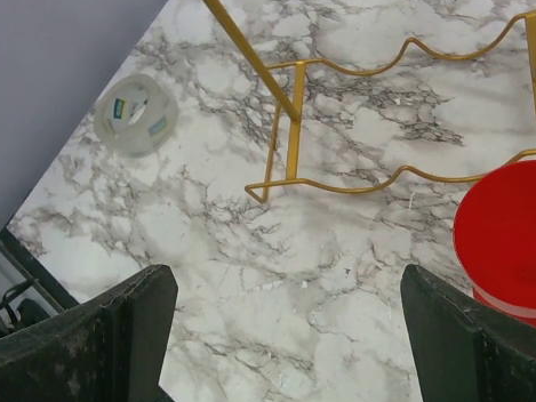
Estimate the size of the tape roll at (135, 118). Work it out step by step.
Actual size ≈ 10.8 cm
Opposite edges: (108, 145), (162, 88)
Apparent size = sqrt((162 - 108)^2 + (145 - 88)^2) = 79 px
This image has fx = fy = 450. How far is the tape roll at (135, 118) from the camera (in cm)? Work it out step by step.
Depth = focal length * actual size / apparent size = 450 * 10.8 / 79 = 61.5 cm
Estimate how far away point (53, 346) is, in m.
0.080
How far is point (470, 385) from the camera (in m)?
0.087
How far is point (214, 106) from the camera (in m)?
0.599
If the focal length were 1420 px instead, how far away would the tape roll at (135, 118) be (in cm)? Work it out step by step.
Depth = focal length * actual size / apparent size = 1420 * 10.8 / 79 = 194.1 cm
